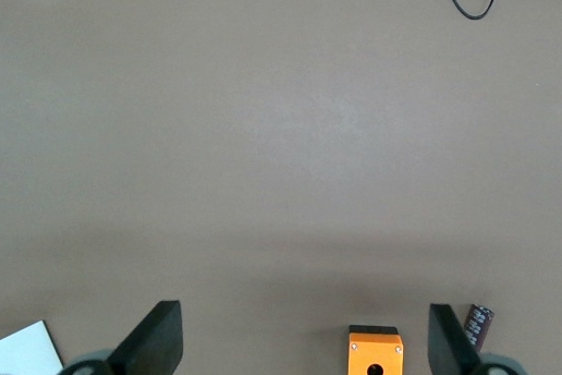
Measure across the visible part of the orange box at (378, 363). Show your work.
Actual span ~ 7.1 cm
Edge pixels: (349, 362), (402, 364)
Span in the image = sqrt((402 - 349)**2 + (364 - 362)**2) = 53 px
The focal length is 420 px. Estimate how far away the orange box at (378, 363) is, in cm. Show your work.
Distance = focal length * actual span / span in the image = 420 * 7.1 / 53 = 56.3 cm
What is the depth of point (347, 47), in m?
0.627
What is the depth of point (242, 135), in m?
0.627
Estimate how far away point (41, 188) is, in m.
0.630
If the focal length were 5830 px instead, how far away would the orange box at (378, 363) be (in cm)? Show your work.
Distance = focal length * actual span / span in the image = 5830 * 7.1 / 53 = 781.0 cm
